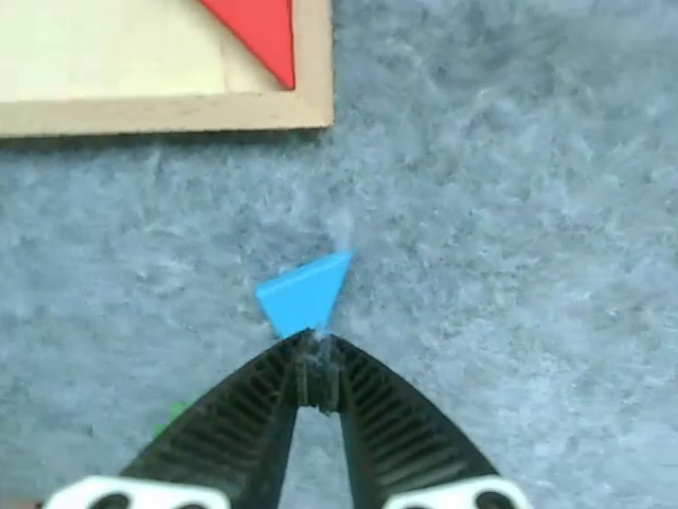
Operator: camera to the surface at (229, 304) distance pls
Roughly is fine.
Robot: 0.16 m
Operator: Now find how far the surface at (622, 323) is from the surface at (548, 265). Roughly is fine.
Robot: 0.03 m
Operator: How far does the camera sit from the surface at (302, 276)? Roughly is fine.
Robot: 0.15 m
Operator: If I'm looking through this camera, how far away is the surface at (577, 232)? Roughly is fine.
Robot: 0.14 m
Operator: Tell which is farther away: the surface at (53, 421) or the surface at (519, 245).
Robot: The surface at (53, 421)
Operator: distance camera the surface at (622, 323)
Roughly is fine.
Robot: 0.15 m
